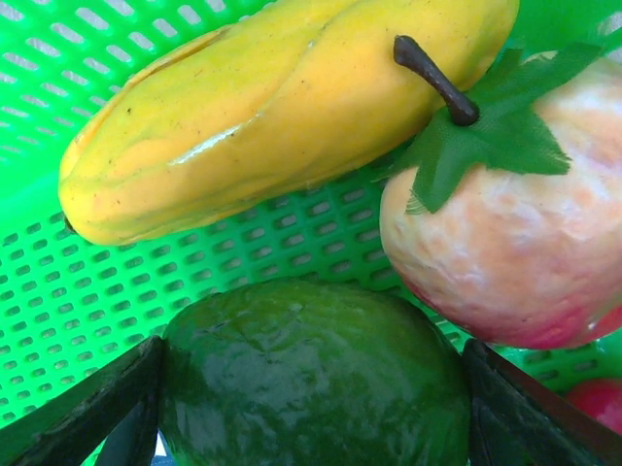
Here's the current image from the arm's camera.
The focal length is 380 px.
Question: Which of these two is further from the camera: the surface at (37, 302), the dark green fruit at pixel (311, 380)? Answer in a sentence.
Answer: Of the surface at (37, 302) and the dark green fruit at pixel (311, 380), the one with the larger depth is the surface at (37, 302).

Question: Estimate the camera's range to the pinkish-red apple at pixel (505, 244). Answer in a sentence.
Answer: The camera sees the pinkish-red apple at pixel (505, 244) at a depth of 6.5 centimetres.

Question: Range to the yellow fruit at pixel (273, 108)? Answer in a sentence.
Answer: The distance from the camera to the yellow fruit at pixel (273, 108) is 7.7 centimetres.

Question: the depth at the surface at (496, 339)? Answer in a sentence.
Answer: Seen from the camera, the surface at (496, 339) lies at a depth of 7.8 centimetres.

